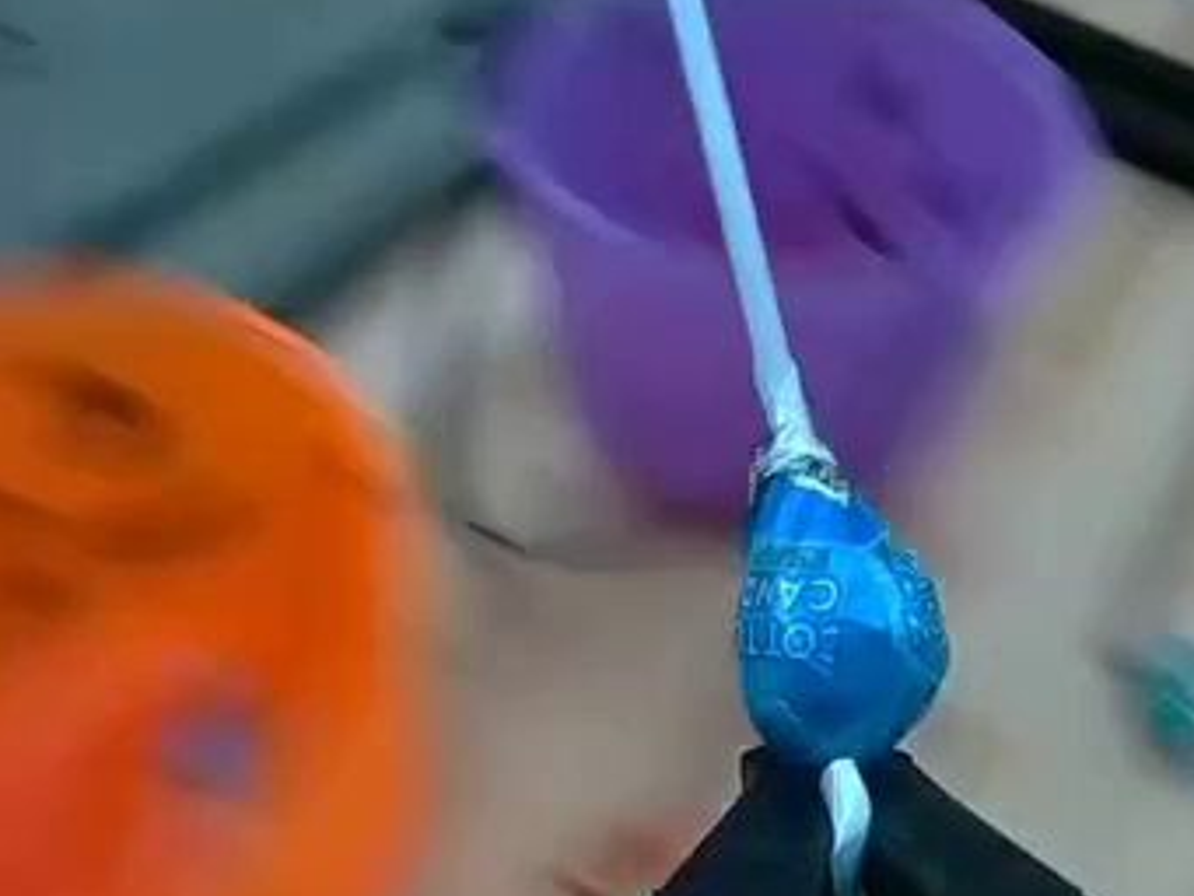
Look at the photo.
- width (the blue twist-wrapped candy at (842, 628)): 1.8 cm
- the blue twist-wrapped candy at (842, 628) maximum length: 2.6 cm
- measured depth of the blue twist-wrapped candy at (842, 628): 9.9 cm
